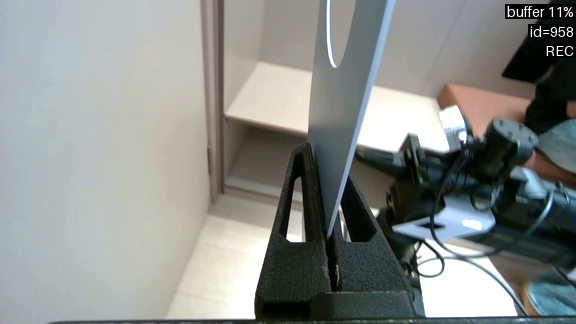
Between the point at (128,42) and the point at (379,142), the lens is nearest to the point at (128,42).
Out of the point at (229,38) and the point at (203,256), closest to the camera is the point at (229,38).
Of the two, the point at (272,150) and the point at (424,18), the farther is the point at (272,150).
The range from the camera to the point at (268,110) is 1102 mm.
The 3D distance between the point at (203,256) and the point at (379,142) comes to 759 mm.
